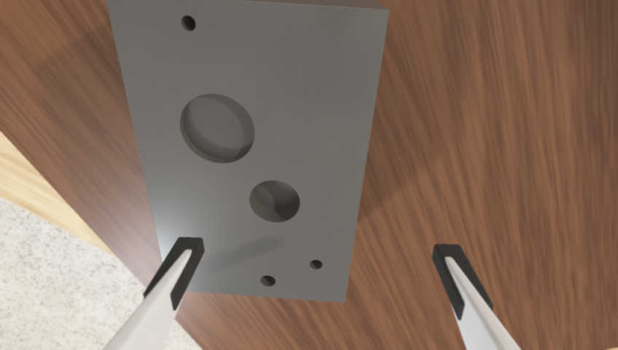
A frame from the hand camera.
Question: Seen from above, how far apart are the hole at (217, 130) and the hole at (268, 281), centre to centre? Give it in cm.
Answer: about 9.6 centimetres

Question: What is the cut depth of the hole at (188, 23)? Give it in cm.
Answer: about 0.9 centimetres

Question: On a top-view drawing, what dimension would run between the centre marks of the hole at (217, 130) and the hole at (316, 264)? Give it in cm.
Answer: about 9.2 centimetres

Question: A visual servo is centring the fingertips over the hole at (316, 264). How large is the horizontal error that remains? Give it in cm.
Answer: about 5.6 centimetres

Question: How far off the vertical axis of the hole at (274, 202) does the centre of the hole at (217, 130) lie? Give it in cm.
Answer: about 4.6 centimetres

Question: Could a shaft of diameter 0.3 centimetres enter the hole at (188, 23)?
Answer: yes

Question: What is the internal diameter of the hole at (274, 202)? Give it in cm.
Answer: about 2.6 centimetres

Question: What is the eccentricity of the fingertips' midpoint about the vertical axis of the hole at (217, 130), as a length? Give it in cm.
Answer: about 5.3 centimetres

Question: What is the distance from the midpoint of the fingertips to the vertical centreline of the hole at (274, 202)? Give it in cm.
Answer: about 2.7 centimetres

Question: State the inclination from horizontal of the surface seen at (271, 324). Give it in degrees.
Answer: about 0 deg

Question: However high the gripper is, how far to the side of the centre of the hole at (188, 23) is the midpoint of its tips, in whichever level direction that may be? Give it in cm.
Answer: about 8.7 centimetres

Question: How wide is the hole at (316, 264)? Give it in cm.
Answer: about 0.7 centimetres

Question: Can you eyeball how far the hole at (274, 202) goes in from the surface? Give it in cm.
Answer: about 1.0 centimetres

